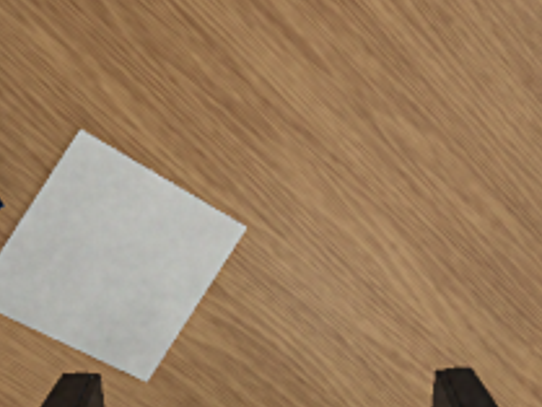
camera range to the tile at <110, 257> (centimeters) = 31.2
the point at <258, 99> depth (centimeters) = 31.2
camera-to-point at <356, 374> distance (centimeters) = 36.7
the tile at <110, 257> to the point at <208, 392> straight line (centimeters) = 10.5
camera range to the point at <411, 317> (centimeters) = 36.6
